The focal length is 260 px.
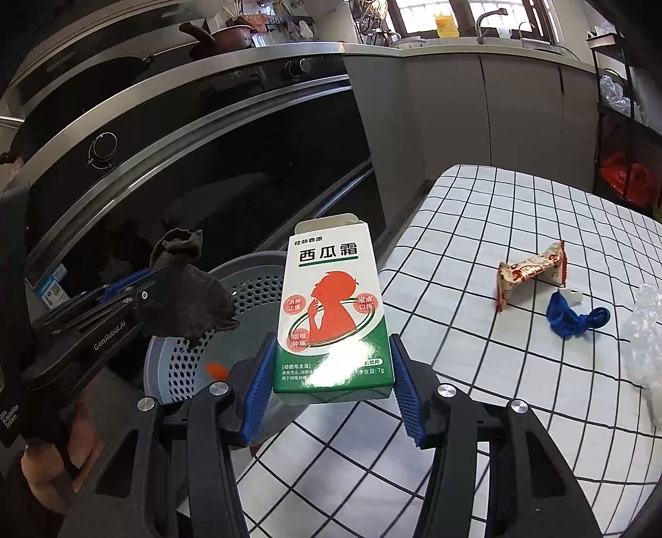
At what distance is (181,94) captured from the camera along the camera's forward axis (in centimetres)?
28.3

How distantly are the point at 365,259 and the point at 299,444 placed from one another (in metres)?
0.152

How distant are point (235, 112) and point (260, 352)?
482mm

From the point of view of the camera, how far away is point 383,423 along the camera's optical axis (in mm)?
170

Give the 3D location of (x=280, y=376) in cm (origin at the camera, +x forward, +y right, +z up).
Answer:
(10.1, -2.2, -4.0)

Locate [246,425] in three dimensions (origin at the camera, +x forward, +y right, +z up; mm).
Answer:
(65, -26, -43)

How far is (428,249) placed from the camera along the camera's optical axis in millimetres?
295

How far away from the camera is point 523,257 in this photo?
9.39 inches

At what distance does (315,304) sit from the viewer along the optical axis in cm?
12.1

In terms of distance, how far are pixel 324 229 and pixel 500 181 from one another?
1.317 ft

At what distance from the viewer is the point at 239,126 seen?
0.398m

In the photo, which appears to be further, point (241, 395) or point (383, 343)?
point (383, 343)

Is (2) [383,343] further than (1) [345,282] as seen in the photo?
No

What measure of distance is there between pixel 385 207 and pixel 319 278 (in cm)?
86.8

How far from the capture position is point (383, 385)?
0.093m

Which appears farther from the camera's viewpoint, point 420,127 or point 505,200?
point 420,127

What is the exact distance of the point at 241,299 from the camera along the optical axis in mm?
395

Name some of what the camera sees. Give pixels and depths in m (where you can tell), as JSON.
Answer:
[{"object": "clear plastic bag", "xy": [646, 335]}, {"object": "snack wrapper", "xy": [530, 272], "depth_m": 0.183}, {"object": "blue scrap", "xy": [573, 319]}]
